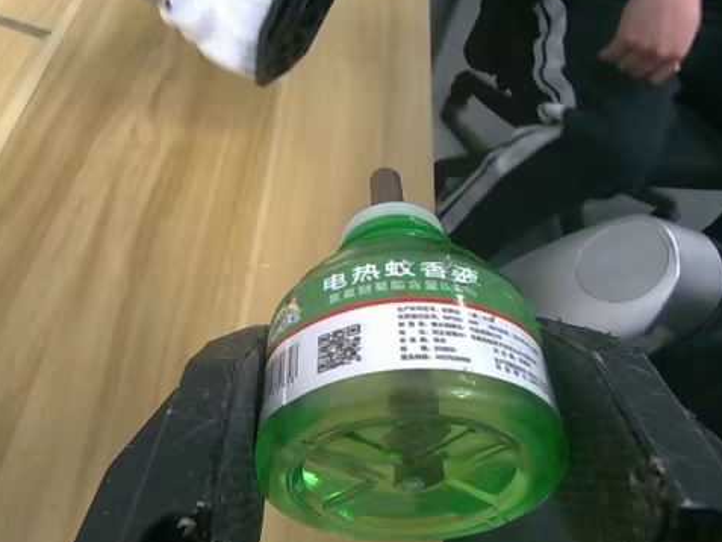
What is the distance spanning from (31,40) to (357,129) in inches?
7.81

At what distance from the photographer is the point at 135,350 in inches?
10.71

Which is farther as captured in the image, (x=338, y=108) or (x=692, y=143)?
(x=692, y=143)

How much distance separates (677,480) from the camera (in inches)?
2.29

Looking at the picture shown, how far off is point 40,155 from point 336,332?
0.29 m

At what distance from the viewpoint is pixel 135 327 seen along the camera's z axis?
278mm

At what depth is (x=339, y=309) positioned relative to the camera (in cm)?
7.6

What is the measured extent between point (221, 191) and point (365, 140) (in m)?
0.10

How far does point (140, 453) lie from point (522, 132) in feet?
3.01

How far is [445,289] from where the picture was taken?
0.08 metres

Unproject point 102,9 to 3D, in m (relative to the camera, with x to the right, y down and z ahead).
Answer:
(-0.161, -0.162, 0.372)

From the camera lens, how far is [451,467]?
0.08 metres

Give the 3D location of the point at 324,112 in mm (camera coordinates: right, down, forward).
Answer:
(-23, -100, 384)

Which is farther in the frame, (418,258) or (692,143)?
(692,143)

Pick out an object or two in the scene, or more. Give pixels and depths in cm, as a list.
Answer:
- green liquid bottle (406, 376): 6.8 cm

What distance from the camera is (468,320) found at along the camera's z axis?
7.4cm

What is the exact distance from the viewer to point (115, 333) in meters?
0.27

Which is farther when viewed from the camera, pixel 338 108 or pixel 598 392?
pixel 338 108
